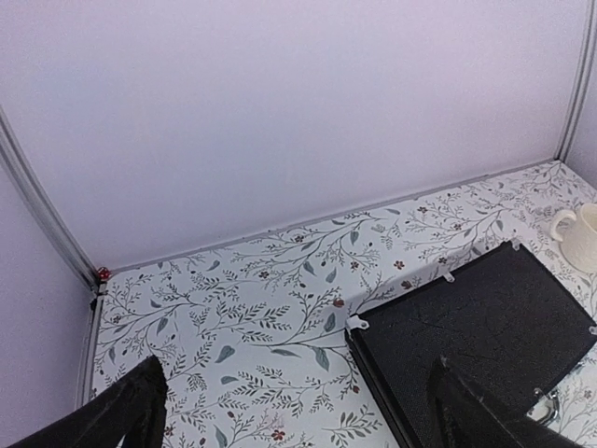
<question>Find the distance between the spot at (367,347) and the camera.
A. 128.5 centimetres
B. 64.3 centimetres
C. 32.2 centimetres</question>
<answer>C. 32.2 centimetres</answer>
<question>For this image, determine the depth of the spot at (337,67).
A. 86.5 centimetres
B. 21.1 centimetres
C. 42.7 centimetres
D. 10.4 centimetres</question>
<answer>C. 42.7 centimetres</answer>
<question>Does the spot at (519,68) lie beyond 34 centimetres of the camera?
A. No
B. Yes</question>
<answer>B. Yes</answer>
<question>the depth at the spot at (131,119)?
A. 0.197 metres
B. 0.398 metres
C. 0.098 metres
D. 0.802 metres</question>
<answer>B. 0.398 metres</answer>
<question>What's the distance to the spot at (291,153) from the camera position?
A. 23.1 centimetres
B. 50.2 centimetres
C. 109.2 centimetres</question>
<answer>B. 50.2 centimetres</answer>
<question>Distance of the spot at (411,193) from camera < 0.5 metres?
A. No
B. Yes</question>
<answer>A. No</answer>
